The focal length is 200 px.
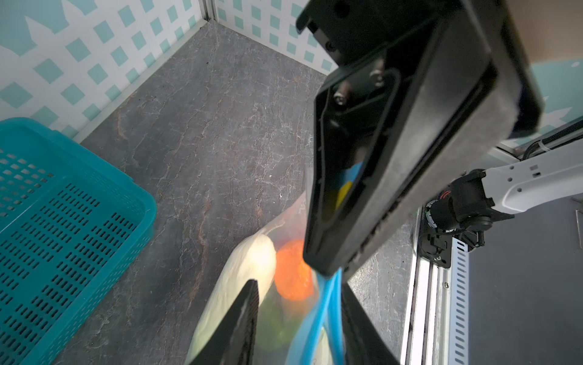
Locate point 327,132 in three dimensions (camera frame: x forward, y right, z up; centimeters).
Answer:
(9.4, 1.5, 1.9)

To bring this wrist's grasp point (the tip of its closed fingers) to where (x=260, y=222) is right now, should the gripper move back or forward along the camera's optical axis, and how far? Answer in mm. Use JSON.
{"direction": "forward", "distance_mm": 310}

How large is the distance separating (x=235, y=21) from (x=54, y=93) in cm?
47.8

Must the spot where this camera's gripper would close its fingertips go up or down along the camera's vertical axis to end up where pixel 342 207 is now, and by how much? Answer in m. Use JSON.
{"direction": "up", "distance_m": 0.041}

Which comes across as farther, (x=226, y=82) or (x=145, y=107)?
(x=226, y=82)

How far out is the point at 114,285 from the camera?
1.068 feet

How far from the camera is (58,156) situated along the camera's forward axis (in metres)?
0.327

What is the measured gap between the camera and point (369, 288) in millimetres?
392

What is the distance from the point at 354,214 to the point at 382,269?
1.359 feet

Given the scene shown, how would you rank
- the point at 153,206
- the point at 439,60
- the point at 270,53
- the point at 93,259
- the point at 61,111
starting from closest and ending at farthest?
1. the point at 439,60
2. the point at 153,206
3. the point at 93,259
4. the point at 61,111
5. the point at 270,53

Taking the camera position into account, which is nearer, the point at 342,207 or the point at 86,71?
the point at 342,207

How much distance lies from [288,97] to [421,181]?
0.518m

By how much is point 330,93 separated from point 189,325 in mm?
390

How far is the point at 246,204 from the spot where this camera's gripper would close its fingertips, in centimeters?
33.3

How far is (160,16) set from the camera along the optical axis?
0.501 m

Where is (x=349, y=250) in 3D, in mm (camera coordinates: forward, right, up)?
(64, 17, -22)

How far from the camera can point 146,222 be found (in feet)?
0.896

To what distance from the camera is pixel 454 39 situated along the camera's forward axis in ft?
0.179

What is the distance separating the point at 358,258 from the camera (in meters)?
0.066

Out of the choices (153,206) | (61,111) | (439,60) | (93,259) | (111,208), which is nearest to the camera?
(439,60)

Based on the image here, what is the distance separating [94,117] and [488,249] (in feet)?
3.050

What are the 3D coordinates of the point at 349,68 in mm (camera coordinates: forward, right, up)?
(89, 24, 44)

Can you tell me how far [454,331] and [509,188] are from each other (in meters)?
0.271

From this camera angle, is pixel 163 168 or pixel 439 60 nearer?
pixel 439 60

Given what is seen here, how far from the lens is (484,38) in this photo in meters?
0.058

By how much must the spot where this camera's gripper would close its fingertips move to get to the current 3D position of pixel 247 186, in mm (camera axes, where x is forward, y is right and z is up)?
(333, -100, 31)

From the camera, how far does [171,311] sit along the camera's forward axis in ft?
1.068
